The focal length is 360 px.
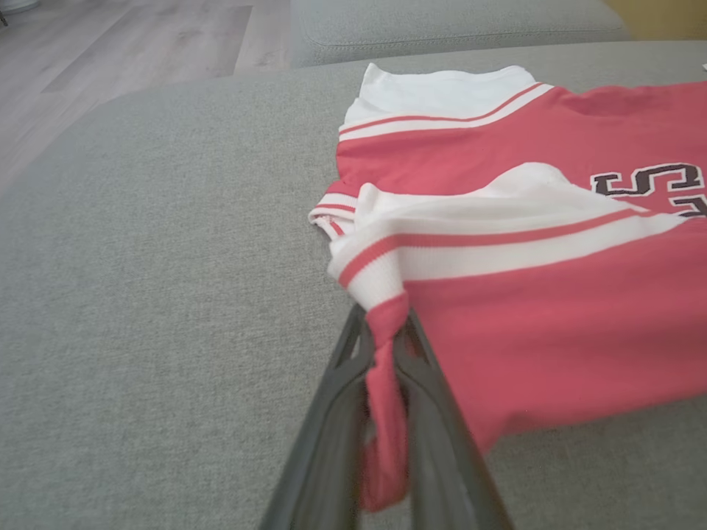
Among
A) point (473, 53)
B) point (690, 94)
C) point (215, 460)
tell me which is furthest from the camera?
point (473, 53)

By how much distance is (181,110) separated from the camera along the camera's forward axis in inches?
12.81

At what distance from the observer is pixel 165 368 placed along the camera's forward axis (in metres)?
0.158

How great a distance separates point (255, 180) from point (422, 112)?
4.83 inches

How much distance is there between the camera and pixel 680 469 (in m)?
0.117

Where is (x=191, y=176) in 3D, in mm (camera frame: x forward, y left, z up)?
(247, 106, 58)

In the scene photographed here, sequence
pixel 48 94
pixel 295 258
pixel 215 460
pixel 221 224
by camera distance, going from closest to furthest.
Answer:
pixel 215 460
pixel 295 258
pixel 221 224
pixel 48 94

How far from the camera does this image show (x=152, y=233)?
0.213 metres

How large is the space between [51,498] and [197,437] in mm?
56

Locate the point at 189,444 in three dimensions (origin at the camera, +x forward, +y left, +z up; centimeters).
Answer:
(13.9, 6.3, -6.9)

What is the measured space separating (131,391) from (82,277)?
0.271 feet

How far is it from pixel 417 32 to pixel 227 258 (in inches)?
19.60

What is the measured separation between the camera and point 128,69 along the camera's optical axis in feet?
4.770

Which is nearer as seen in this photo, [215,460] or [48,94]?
[215,460]

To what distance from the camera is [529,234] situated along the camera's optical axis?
0.434ft

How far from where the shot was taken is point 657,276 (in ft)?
0.400

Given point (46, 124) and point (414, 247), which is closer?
point (414, 247)

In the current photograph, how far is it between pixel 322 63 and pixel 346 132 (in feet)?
1.205

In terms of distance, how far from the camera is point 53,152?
315mm

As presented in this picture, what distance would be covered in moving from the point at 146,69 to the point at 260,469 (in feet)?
5.662

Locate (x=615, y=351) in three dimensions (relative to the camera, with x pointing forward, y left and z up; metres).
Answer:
(0.116, -0.091, -0.030)

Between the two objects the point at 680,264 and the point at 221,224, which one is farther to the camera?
the point at 221,224

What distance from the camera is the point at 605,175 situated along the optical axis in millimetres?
193
